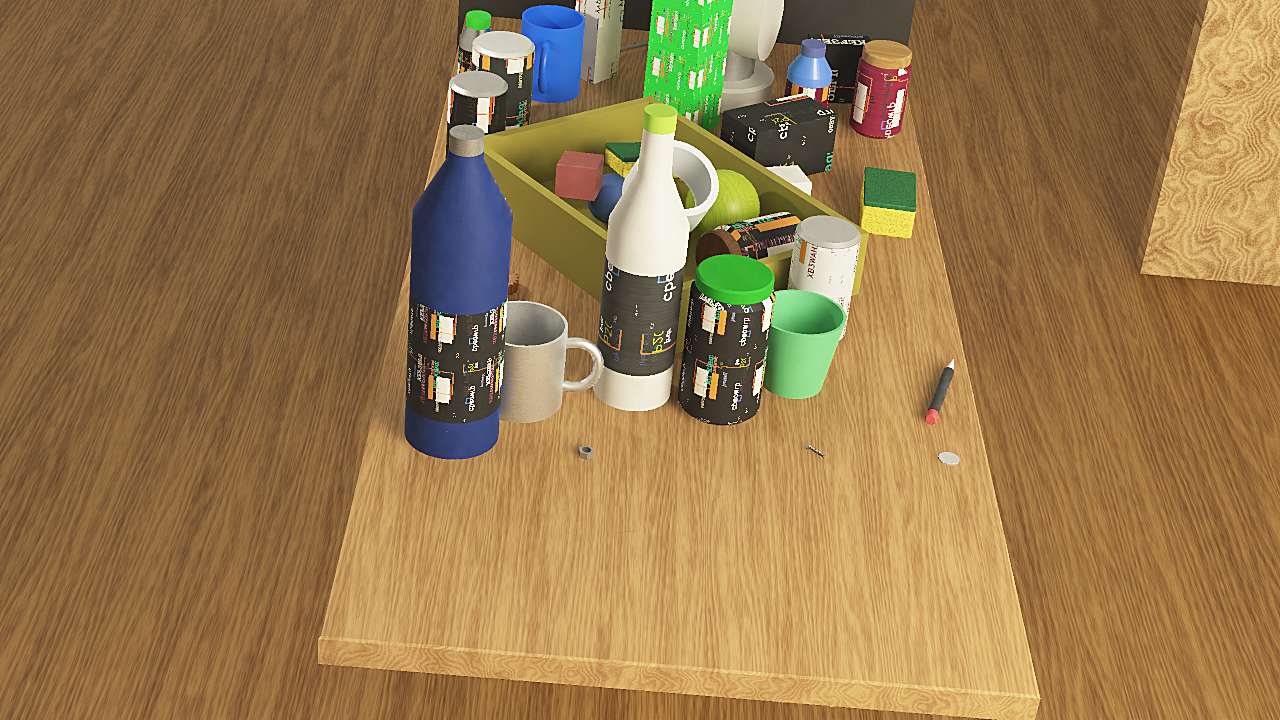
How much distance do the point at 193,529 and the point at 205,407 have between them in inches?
12.49

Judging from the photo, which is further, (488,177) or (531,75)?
(531,75)

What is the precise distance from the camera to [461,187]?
1.769 m

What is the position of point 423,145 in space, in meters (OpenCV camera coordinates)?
(-0.427, -0.423, 4.070)

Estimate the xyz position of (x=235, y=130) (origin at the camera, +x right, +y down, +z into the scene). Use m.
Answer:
(-0.794, -0.451, 4.051)

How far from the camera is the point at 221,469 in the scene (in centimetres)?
308.8

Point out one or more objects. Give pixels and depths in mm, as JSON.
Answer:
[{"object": "sponge", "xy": [888, 202], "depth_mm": 2329}, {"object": "marker", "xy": [940, 394], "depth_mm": 2046}]

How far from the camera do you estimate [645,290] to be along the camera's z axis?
6.298 ft

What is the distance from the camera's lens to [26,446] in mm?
3092

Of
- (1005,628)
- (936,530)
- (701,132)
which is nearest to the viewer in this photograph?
(1005,628)

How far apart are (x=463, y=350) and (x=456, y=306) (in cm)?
4.6

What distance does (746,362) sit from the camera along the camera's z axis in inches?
76.49

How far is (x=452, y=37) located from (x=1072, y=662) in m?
2.245

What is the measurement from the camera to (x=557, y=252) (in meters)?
2.201

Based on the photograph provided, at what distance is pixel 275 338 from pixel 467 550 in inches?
67.21

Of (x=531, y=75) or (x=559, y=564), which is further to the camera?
(x=531, y=75)

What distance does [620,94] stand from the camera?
260.9cm

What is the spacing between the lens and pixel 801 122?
2.410 meters
